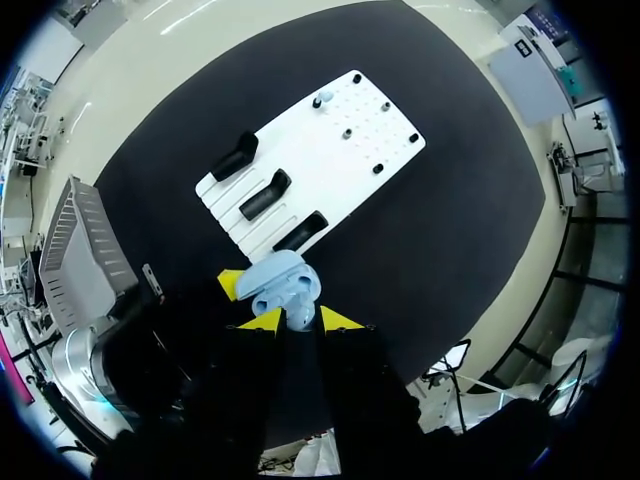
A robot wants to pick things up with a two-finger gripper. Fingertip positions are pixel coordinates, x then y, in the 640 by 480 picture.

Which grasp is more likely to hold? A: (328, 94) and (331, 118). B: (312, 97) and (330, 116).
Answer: A

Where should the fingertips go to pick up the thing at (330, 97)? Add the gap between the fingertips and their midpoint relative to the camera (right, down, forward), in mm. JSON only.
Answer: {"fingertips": [[316, 121], [328, 90]], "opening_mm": 57, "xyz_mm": [19, -171, 245]}

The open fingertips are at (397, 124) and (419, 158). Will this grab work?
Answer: No

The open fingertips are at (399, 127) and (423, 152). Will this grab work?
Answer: Yes

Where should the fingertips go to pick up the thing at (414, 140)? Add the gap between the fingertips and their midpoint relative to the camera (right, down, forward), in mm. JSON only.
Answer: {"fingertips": [[406, 129], [420, 147]], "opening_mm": 34, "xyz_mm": [152, -138, 256]}

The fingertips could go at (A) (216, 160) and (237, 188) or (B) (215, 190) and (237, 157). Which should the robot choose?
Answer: A

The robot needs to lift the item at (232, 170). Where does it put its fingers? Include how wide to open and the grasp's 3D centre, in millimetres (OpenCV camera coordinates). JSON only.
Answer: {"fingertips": [[227, 150], [251, 174]], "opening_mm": 49, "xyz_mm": [-86, -89, 244]}

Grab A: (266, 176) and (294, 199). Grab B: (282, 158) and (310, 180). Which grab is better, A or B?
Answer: A

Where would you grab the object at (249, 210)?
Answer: [[237, 219], [296, 173]]

